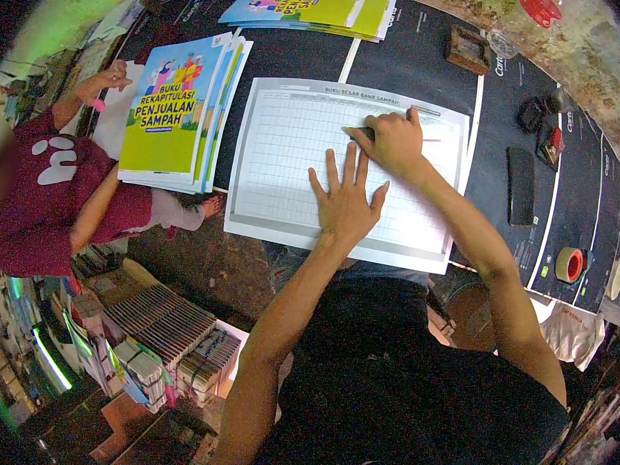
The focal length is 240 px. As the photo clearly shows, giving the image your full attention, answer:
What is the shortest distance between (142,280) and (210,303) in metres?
0.51

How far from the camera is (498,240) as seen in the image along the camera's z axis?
295mm

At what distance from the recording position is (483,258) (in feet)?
1.01

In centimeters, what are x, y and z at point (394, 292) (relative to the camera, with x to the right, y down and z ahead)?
(18.1, 13.1, 47.8)

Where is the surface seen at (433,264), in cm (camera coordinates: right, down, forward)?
(23.5, 6.2, 40.6)

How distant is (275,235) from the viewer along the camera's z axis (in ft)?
1.45

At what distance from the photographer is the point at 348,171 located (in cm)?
39.8

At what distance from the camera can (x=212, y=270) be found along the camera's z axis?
1.40m

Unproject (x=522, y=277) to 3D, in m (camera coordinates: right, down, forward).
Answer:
(0.495, 0.107, 0.382)

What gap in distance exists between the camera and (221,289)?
55.01 inches

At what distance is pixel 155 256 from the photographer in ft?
4.43

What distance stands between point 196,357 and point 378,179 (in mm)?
1147

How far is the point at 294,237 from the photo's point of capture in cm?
44.0

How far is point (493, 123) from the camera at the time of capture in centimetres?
34.9
